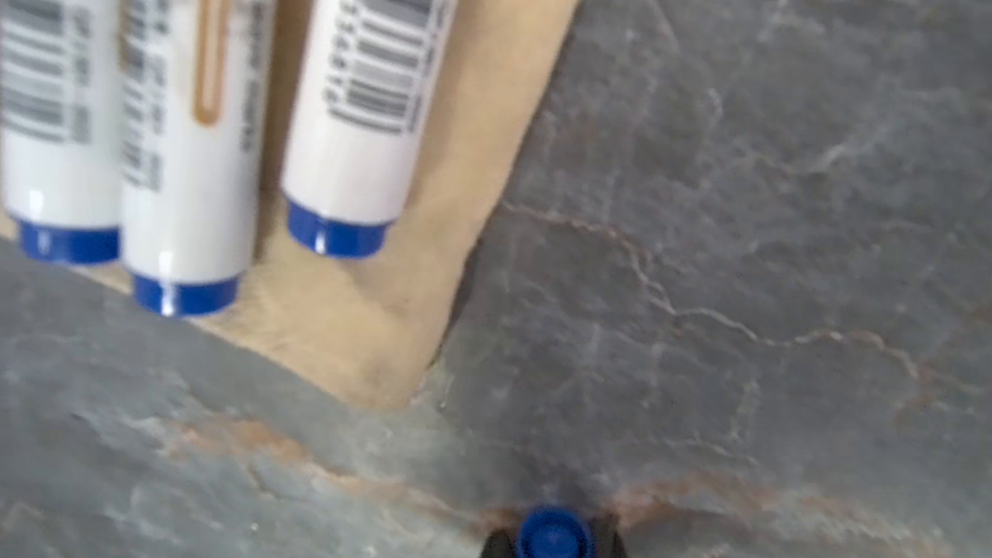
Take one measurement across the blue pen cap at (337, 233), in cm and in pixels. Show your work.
True size ≈ 1.1 cm
Opposite edges: (288, 221), (382, 245)
Size in pixels = √((382 − 288)² + (245 − 221)²) = 97 px
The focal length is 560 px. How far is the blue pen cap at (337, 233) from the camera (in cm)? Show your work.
Distance from the camera = focal length × true size ÷ size in pixels = 560 × 1.1 ÷ 97 = 6.4 cm
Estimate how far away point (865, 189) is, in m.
0.07
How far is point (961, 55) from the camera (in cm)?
7.0
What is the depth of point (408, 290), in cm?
7.6
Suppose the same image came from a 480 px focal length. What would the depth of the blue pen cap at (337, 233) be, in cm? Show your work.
Distance from the camera = focal length × true size ÷ size in pixels = 480 × 1.1 ÷ 97 = 5.4 cm
